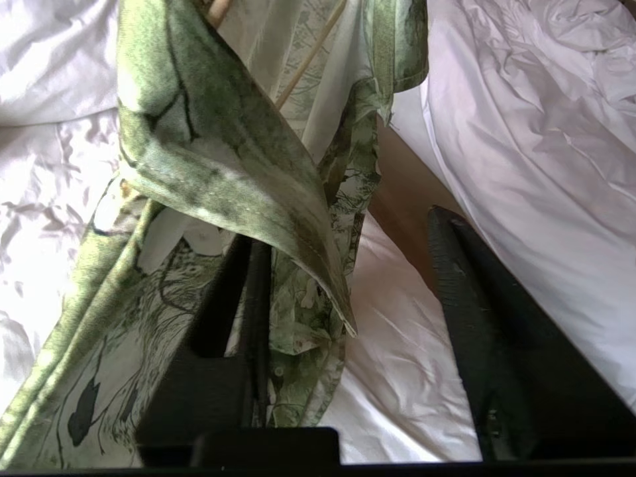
**Question:** Tell me the distance between the camera and point (512,218). Report lengths in cm. Round it. Number only.
**Answer:** 112

**Question:** Which is nearest the camera out of point (398,456) and point (538,181)?
**Answer:** point (398,456)

**Question:** Work out how far point (512,218) is from point (320,330). Report lengths in cm. Round it. Number only.
**Answer:** 75

**Question:** I need to know if point (48,314) is closer than 40 centimetres to the camera. Return a boolean.
**Answer:** False

